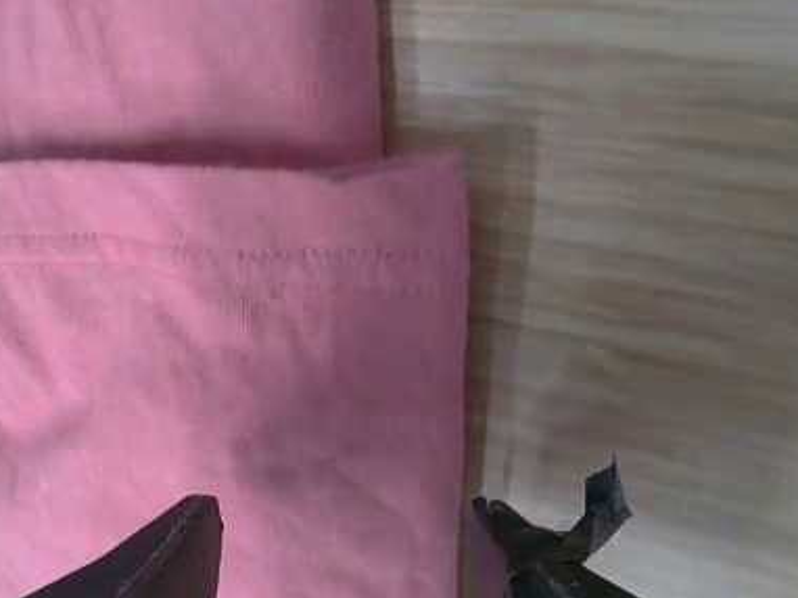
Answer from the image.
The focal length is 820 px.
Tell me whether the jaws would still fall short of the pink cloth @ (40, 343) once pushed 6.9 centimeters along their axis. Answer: no
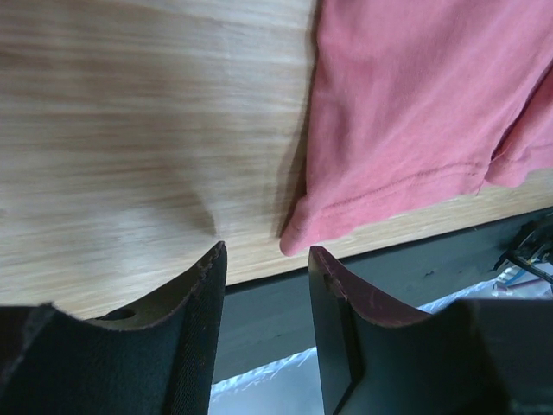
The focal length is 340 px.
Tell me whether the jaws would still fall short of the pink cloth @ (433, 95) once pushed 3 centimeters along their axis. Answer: yes
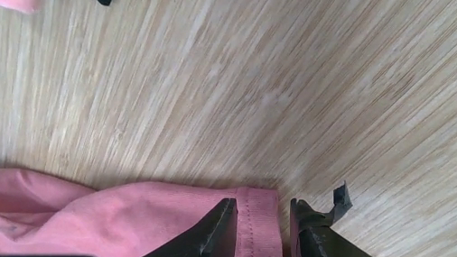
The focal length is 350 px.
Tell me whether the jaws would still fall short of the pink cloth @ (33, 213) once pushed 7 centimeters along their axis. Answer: no
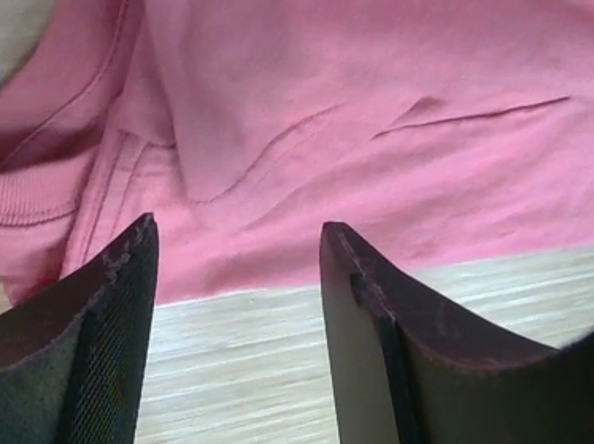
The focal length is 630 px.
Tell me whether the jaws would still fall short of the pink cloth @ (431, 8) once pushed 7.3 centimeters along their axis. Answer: no
